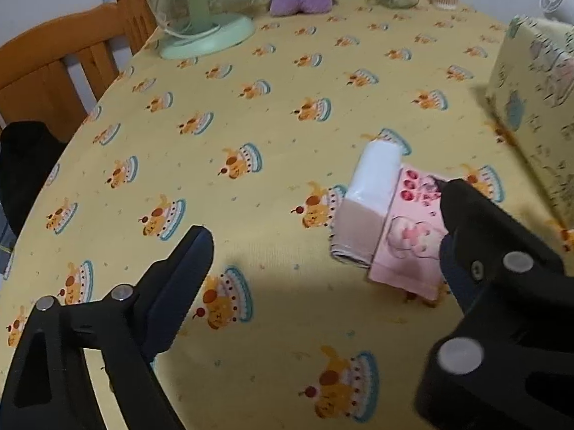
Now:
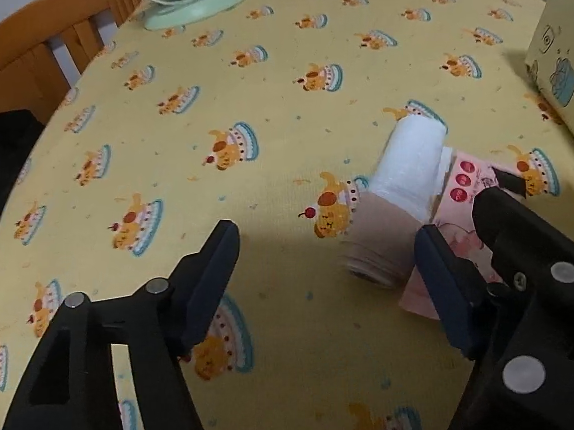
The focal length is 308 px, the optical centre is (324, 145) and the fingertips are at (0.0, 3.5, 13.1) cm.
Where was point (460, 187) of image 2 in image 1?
[407, 190]
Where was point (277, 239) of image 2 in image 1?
[274, 228]
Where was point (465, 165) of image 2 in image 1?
[409, 174]
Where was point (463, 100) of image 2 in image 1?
[427, 128]
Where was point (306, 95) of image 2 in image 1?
[300, 123]
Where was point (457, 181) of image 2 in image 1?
[404, 185]
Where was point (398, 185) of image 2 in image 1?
[366, 191]
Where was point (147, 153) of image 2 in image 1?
[171, 164]
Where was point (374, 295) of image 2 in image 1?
[348, 267]
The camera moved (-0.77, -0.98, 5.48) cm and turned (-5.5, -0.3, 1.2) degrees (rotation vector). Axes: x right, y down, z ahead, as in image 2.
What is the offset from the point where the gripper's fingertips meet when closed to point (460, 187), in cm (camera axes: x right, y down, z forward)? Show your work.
Match in image 1: (407, 190)
Lens distortion: too large to triangulate
Depth by eye ≈ 13.3 cm
Right of the camera ≈ 6.3 cm
Down from the camera ≈ 2.0 cm
From the fingertips = (right, down, depth) - fingertips = (6.3, 2.0, 13.3) - (0.0, 3.5, 13.1) = (6.3, -1.5, 0.2) cm
Is that point where the fingertips would close? no
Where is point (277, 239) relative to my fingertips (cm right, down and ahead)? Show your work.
Match in image 1: (274, 228)
Lens distortion: small
With the camera's turn undone = (274, 228) rotated by (5.5, 0.3, -1.2) degrees = (278, 198)
Disparity in y = 198 - 239 = -41 px
Pixels from centre = 198 - 145 = 53 px
Depth = (focal length * move down - pixels from centre * move ahead) / disparity = (308 * (-0.98) - 53 * 5.48) / (-41) = (-301.84 - 290.44) / (-41) = -592.28 / (-41) = 14.4 cm
Right of the camera ≈ -2.3 cm
Down from the camera ≈ 4.6 cm
From the fingertips = (right, down, depth) - fingertips = (-2.3, 4.6, 14.4) - (0.0, 3.5, 13.1) = (-2.3, 1.1, 1.3) cm
Is that point where the fingertips would close? maybe
